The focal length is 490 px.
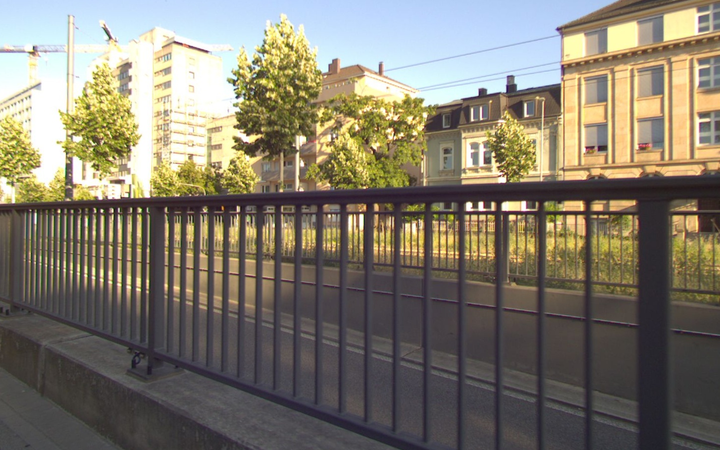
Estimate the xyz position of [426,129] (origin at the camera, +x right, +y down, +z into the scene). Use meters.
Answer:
(6.37, -8.98, 47.83)

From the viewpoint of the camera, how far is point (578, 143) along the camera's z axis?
130 feet

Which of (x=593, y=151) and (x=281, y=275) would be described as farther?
(x=593, y=151)

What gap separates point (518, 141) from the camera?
22211 millimetres

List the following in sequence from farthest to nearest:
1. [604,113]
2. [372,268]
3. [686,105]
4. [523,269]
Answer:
[604,113]
[686,105]
[372,268]
[523,269]

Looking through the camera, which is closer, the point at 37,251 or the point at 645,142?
the point at 37,251

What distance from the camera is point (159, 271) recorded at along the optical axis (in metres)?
12.3

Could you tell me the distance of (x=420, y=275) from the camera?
786 centimetres

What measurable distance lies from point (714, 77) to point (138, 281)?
38585 mm

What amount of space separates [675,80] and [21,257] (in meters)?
41.3

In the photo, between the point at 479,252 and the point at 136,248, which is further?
the point at 479,252

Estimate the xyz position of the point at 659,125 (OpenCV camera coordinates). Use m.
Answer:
(21.28, -6.94, 36.37)

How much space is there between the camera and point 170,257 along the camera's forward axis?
1190 centimetres

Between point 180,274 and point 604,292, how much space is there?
8845mm

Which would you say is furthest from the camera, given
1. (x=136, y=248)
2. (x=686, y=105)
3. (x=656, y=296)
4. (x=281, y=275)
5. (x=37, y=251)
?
(x=686, y=105)

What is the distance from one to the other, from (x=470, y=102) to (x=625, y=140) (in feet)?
41.2

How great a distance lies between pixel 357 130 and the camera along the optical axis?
52051mm

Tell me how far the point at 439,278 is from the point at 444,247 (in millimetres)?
13858

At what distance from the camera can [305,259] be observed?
30.9ft

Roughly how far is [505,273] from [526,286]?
3.69ft

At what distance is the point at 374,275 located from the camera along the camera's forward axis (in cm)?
813

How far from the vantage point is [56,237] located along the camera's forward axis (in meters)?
3.70

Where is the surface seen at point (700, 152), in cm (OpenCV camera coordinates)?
(2298, -477, 3479)
